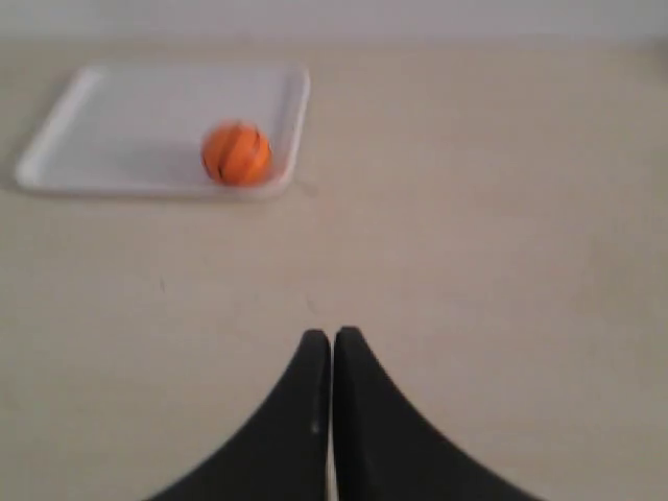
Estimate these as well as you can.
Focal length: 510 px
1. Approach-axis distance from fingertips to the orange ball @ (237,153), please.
326 millimetres ahead.
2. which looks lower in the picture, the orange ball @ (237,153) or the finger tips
In the picture, the finger tips appear lower than the orange ball @ (237,153).
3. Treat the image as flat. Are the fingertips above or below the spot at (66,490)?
In the image, the fingertips are above the spot at (66,490).
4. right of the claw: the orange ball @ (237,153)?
no
